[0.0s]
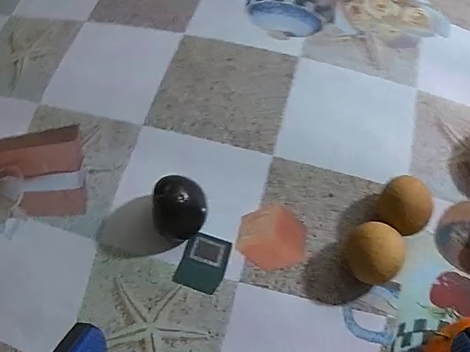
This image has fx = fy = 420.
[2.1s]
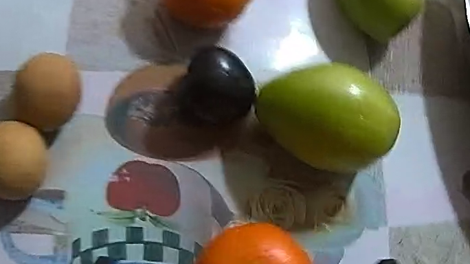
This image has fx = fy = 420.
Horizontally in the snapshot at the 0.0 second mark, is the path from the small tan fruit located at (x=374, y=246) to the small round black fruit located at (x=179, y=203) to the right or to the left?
left
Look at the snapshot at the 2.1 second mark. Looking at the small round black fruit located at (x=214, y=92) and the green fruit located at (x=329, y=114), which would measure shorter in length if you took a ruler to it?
the small round black fruit
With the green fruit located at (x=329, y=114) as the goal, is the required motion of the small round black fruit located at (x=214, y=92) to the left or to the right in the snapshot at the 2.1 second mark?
right
